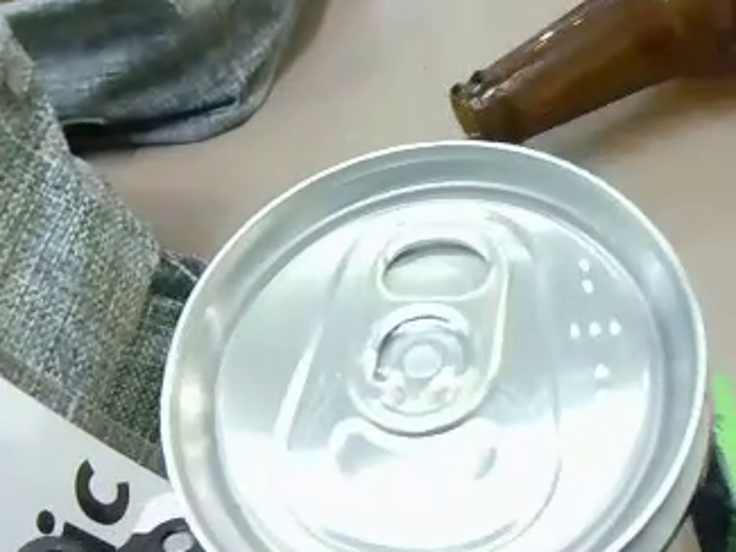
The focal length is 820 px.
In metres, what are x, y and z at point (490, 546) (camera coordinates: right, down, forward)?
(0.010, 0.024, 0.070)

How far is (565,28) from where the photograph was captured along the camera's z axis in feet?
0.806

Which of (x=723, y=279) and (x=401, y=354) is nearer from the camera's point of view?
(x=401, y=354)

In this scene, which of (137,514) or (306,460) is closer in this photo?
(306,460)

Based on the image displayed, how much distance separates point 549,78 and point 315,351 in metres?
0.183

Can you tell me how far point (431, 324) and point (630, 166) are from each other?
193 millimetres

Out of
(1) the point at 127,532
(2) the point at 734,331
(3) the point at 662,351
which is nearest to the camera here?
(3) the point at 662,351

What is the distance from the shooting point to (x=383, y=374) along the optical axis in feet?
0.264

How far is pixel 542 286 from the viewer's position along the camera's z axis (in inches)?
3.18

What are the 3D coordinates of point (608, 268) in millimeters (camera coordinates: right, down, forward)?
(24, -1, 80)

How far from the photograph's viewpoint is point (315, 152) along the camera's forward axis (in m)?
0.293

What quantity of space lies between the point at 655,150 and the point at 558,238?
192 mm

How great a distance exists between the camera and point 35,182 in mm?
180

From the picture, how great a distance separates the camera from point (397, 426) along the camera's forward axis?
77 mm

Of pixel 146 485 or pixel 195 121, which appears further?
pixel 195 121

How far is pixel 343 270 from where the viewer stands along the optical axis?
88 millimetres

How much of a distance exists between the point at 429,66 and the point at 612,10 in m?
0.085

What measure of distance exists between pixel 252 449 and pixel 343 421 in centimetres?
1.0

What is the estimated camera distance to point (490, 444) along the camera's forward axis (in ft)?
0.244

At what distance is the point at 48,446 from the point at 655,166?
0.643 ft

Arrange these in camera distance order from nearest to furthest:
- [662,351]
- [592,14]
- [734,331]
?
[662,351], [734,331], [592,14]

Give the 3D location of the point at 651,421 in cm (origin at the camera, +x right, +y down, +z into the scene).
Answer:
(2.5, 1.4, 7.1)

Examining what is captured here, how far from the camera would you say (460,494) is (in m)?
0.073
